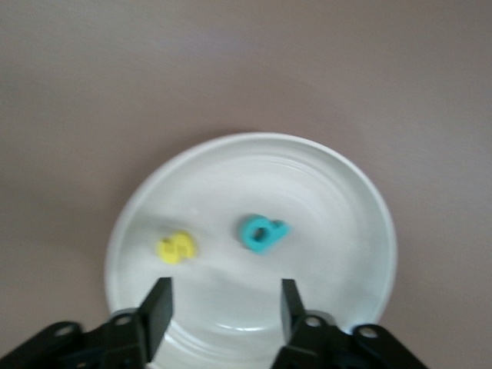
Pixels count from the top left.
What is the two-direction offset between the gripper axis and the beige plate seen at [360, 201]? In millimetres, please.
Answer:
It's 91 mm to the right and 43 mm up in the gripper's frame.
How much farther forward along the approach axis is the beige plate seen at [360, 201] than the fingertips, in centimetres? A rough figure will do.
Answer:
Still 5 cm.
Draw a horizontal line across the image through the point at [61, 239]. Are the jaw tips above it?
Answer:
No.
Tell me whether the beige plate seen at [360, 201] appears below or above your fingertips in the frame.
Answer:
The beige plate seen at [360, 201] appears above the fingertips in the frame.
